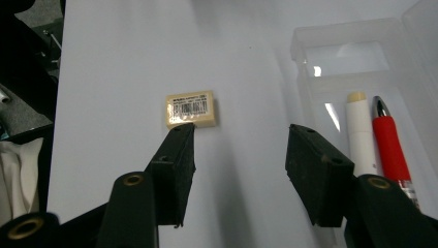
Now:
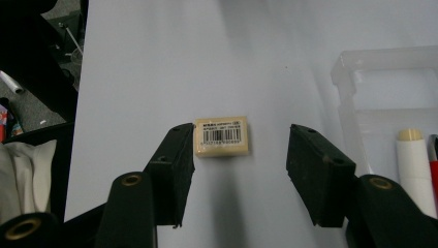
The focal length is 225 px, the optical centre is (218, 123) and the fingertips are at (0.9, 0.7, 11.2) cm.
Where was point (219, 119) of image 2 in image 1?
[187, 94]
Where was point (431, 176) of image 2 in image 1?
[373, 130]
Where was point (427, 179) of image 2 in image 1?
[369, 132]
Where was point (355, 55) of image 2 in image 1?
[309, 30]
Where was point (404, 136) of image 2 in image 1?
[350, 98]
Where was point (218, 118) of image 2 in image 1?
[186, 93]
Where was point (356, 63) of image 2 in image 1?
[310, 38]
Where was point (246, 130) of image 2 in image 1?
[212, 102]
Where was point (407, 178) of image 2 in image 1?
[353, 133]
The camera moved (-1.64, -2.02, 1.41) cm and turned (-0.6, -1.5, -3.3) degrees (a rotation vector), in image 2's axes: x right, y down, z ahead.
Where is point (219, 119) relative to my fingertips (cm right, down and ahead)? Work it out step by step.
Same point in image 1: (187, 94)
Lens distortion: small
Without the rotation = (187, 94) rotated by (0.6, 1.5, 3.3) degrees = (195, 90)
Shift in y = 90 - 119 = -29 px
Pixels from centre = 90 - 123 = -33 px
Depth = (focal length × move down - pixels from centre × move ahead) / shift = (225 × (-2.02) - (-33) × 1.41) / (-29) = (-454.5 - (-46.53)) / (-29) = -407.97 / (-29) = 14.1 cm
Right of the camera = (x - centre x) × depth / focal length = (219 - 218) × 14.1 / 225 = 0.1 cm
Down from the camera = (y - centre y) × depth / focal length = (119 - 123) × 14.1 / 225 = -0.3 cm
Offset = (right, down, depth) - fingertips = (0.1, -0.3, 14.1) - (0.9, 0.7, 11.2) = (-0.8, -1.0, 2.9) cm
Between the fingers? no
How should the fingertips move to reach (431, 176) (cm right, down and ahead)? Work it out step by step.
Same point in image 1: (373, 130)
Lens distortion: small
Without the rotation = (373, 130) rotated by (0.6, 1.5, 3.3) degrees = (381, 137)
Shift in x = 381 - 431 = -50 px
Pixels from centre = 381 - 218 = 163 px
Depth = (focal length × move right - pixels from centre × move ahead) / shift = (225 × (-1.64) - 163 × 1.41) / (-50) = (-369 - 229.83) / (-50) = -598.83 / (-50) = 12.0 cm
Right of the camera = (x - centre x) × depth / focal length = (431 - 218) × 12.0 / 225 = 11.4 cm
Down from the camera = (y - centre y) × depth / focal length = (176 - 123) × 12.0 / 225 = 2.8 cm
Offset = (right, down, depth) - fingertips = (11.4, 2.8, 12.0) - (0.9, 0.7, 11.2) = (10.5, 2.1, 0.8) cm
Between the fingers? no
